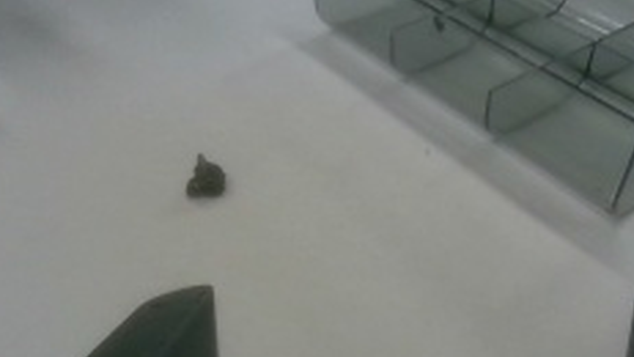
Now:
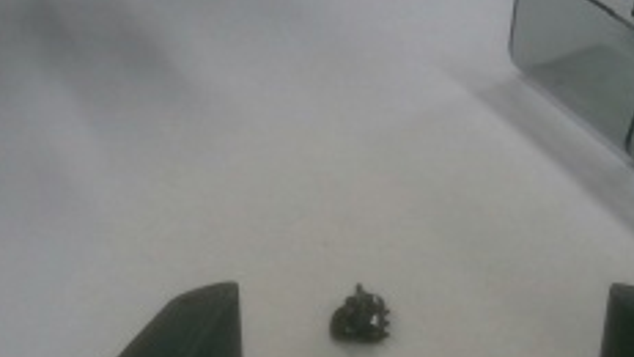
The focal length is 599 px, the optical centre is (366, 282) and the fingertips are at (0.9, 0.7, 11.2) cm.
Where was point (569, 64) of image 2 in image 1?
[366, 21]
